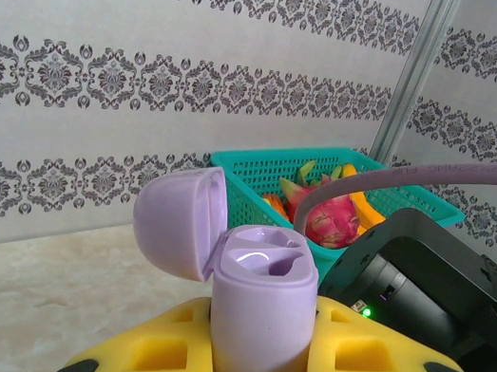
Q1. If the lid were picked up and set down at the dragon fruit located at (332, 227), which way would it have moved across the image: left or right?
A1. right

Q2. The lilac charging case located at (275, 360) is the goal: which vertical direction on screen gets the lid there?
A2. down

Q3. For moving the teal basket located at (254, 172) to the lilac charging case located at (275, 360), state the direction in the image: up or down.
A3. down

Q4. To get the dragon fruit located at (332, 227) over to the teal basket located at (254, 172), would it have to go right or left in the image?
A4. left

